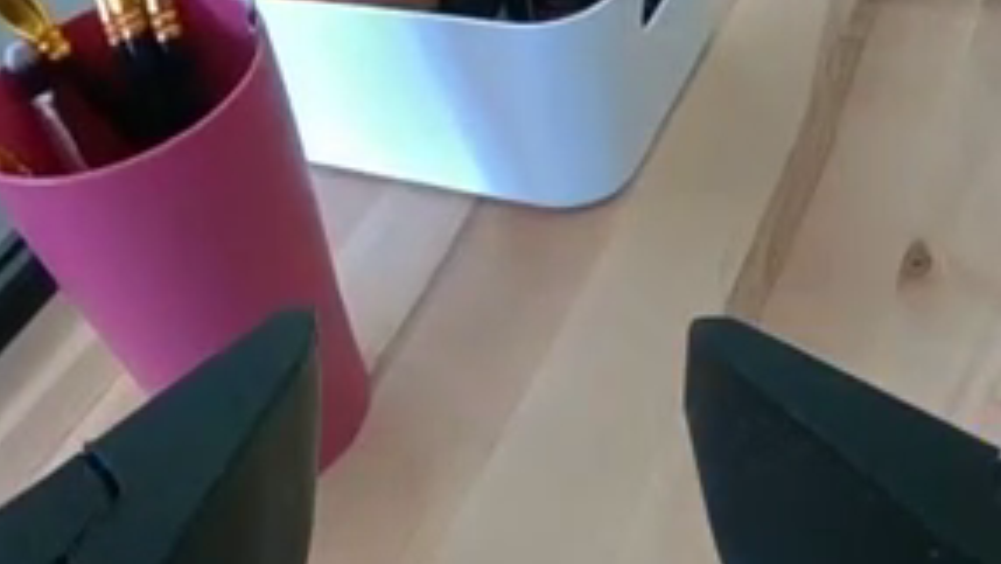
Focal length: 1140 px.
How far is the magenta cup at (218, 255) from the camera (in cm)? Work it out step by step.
Actual span ~ 6.5 cm
Endpoints: (107, 345), (311, 180)
Apparent span = sqrt((311 - 107)**2 + (345 - 180)**2) = 262 px
Distance from the camera = focal length * actual span / apparent span = 1140 * 6.5 / 262 = 28.3 cm
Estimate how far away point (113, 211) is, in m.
0.248
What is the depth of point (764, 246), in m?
0.310
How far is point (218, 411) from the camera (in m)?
0.082
